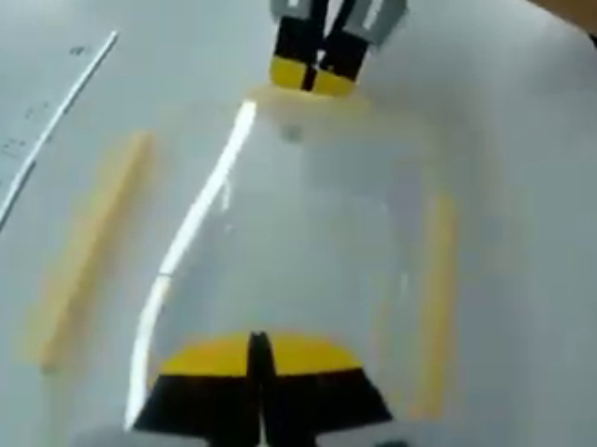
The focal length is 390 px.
depth reading for pixel (46, 278): 214 millimetres
pixel (417, 380) camera range: 198 millimetres
pixel (300, 8) depth from viewpoint: 176 millimetres
depth to pixel (125, 137): 266 millimetres
